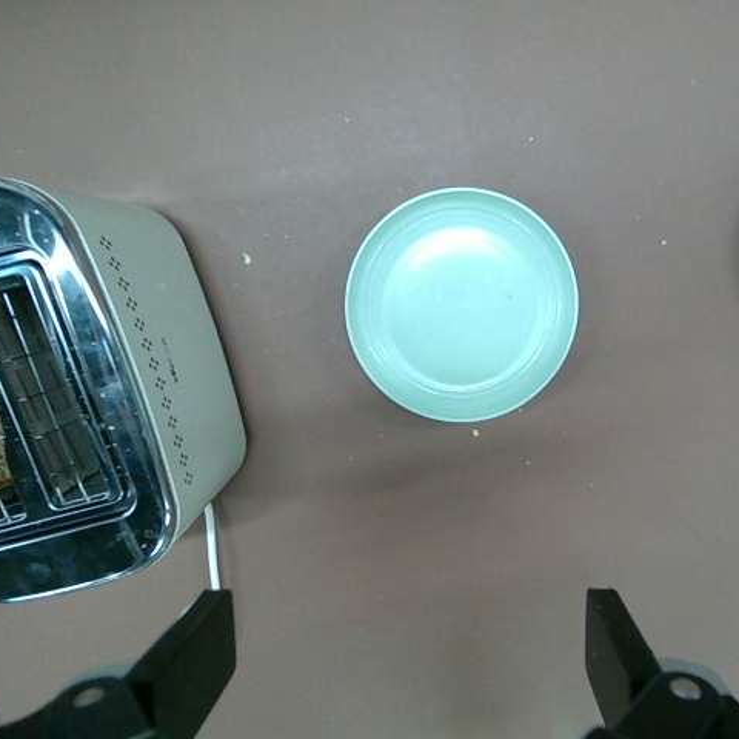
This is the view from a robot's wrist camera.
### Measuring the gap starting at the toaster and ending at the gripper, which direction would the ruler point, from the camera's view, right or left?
right

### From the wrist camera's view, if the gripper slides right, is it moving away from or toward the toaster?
away from

